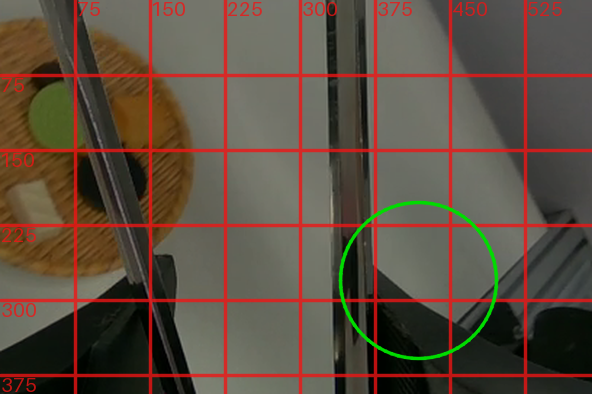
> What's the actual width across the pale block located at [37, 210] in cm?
Looks like 2.4 cm.
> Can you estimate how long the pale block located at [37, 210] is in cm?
close to 3.7 cm
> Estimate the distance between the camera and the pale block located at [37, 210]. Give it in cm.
About 34.0 cm from the camera.
